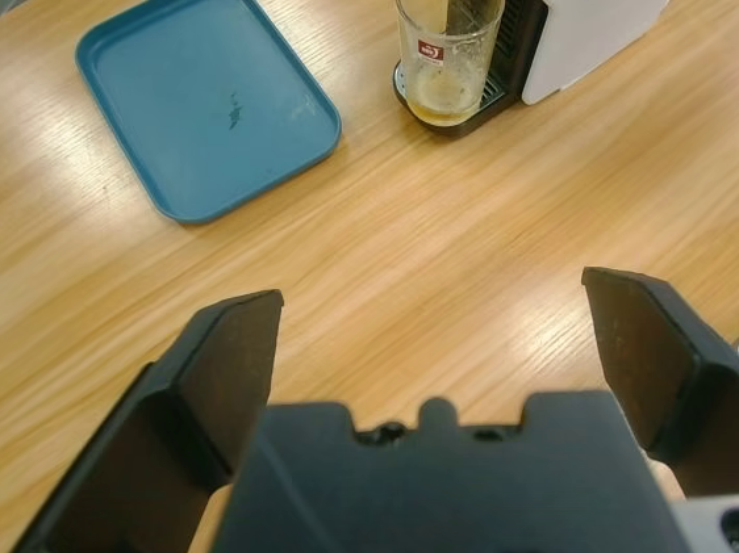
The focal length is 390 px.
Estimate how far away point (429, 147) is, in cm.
35.2
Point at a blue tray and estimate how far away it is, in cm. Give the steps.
Location: (207, 96)
Edges: (119, 142), (291, 48)
Apparent span = sqrt((291 - 119)^2 + (142 - 48)^2) = 196 px
True span ≈ 17.3 cm
Distance = focal length * true span / apparent span = 390 * 17.3 / 196 = 34.4 cm
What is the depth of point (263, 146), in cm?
34.2
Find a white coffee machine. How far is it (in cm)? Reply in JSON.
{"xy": [589, 33], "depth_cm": 31.8}
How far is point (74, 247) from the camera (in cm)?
31.6
